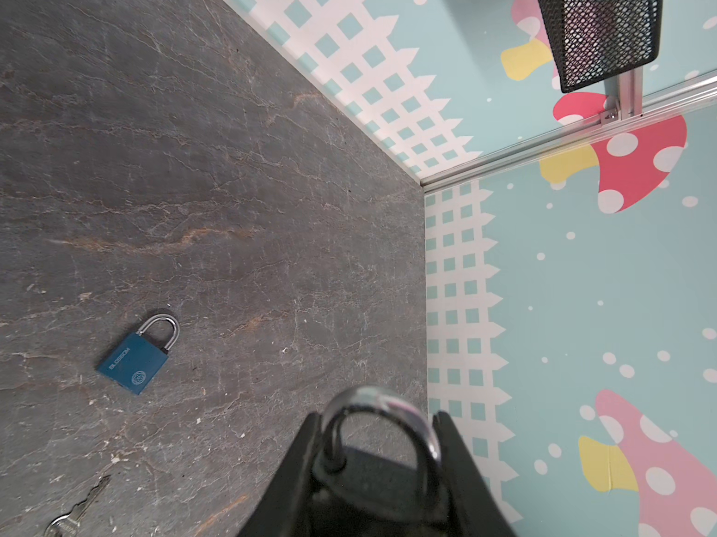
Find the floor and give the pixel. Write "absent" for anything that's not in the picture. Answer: <166, 155>
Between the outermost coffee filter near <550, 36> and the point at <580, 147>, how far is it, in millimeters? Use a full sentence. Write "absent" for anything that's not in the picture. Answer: absent
